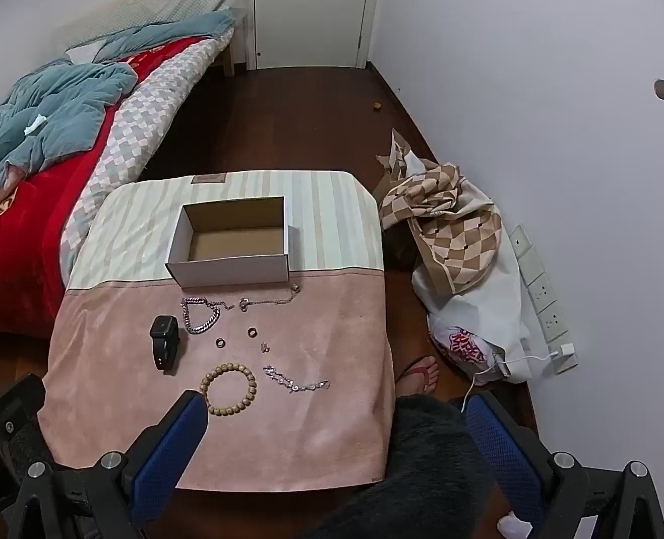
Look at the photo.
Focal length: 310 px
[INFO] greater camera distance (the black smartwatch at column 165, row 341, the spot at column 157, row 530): spot at column 157, row 530
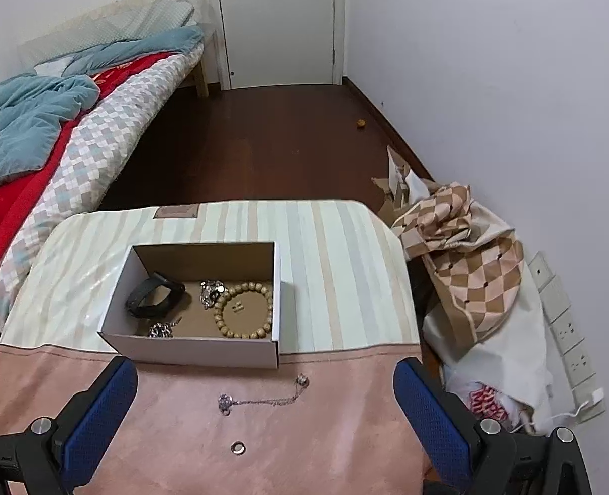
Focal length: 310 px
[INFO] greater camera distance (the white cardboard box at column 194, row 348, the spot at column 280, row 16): spot at column 280, row 16
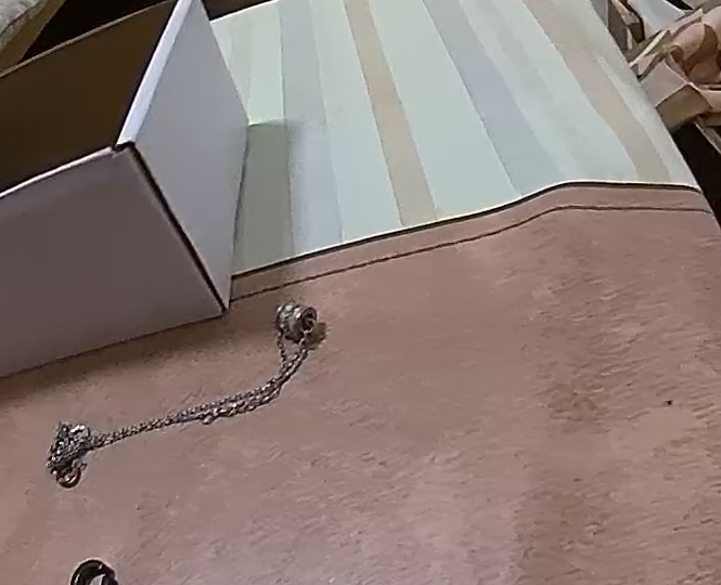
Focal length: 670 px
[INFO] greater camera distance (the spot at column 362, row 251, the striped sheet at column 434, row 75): striped sheet at column 434, row 75
